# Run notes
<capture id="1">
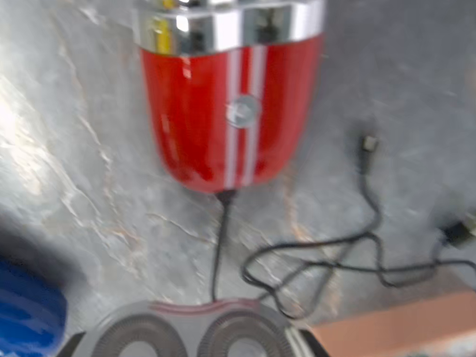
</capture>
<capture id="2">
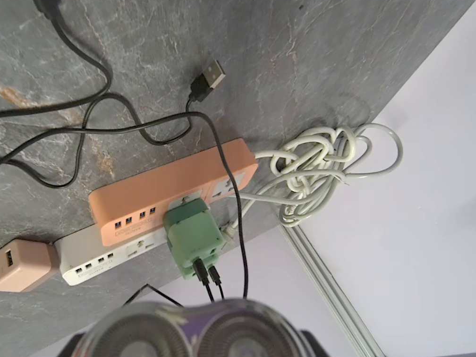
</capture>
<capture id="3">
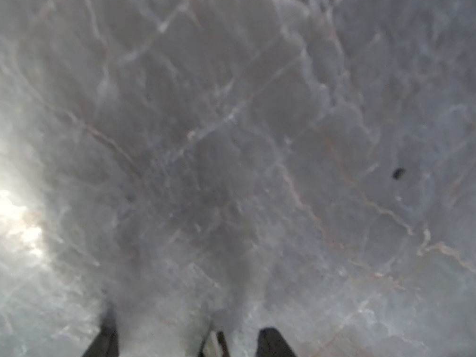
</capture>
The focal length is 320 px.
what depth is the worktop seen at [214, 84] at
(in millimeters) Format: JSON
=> {"result_mm": 64}
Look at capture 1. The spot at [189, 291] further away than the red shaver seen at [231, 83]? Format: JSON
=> {"result": true}
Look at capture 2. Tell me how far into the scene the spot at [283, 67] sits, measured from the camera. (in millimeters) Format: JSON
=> {"result_mm": 267}
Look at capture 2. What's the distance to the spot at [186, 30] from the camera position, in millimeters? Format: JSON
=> {"result_mm": 177}
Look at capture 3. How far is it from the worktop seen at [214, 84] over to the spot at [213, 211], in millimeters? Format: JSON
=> {"result_mm": 31}
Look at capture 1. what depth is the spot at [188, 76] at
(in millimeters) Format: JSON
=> {"result_mm": 87}
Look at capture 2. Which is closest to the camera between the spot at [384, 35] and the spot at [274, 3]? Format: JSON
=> {"result": "spot at [274, 3]"}
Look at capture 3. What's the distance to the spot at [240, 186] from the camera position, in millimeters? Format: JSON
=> {"result_mm": 80}
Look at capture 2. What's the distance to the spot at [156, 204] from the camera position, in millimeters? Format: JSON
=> {"result_mm": 264}
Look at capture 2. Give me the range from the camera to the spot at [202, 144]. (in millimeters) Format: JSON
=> {"result_mm": 290}
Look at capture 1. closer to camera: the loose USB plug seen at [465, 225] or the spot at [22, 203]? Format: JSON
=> {"result": "spot at [22, 203]"}
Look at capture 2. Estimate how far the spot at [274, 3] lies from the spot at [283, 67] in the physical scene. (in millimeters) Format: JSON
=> {"result_mm": 68}
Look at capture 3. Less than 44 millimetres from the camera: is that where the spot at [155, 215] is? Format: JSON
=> {"result": false}
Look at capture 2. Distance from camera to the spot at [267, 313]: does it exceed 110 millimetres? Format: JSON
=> {"result": false}
